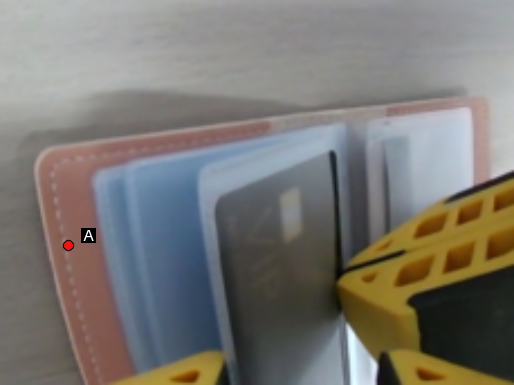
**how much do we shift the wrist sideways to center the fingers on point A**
Roughly 5.0 centimeters to the left.

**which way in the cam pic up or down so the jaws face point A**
Up from the camera's view.

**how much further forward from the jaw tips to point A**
1.3 centimeters from the fingertips.

